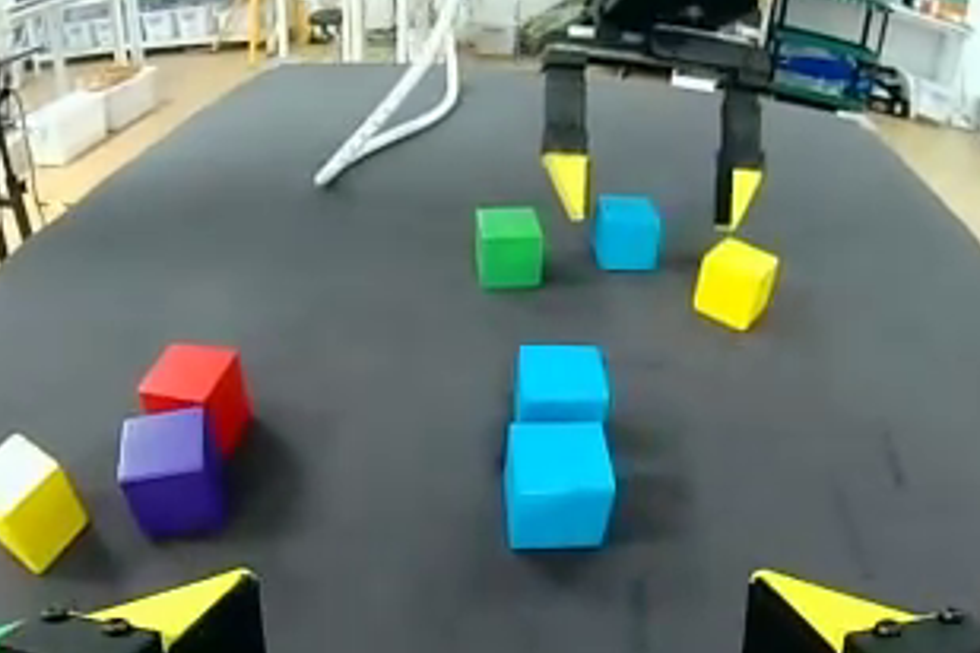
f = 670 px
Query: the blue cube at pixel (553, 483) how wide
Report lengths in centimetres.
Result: About 3.2 cm
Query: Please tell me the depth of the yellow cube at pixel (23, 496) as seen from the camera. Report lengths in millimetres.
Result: About 165 mm
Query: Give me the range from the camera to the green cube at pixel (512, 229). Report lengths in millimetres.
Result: About 323 mm
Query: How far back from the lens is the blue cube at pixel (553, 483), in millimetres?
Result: About 196 mm
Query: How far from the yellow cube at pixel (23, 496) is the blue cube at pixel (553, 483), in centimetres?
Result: About 17.0 cm
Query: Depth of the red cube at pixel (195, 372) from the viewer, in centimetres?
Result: About 22.1 cm
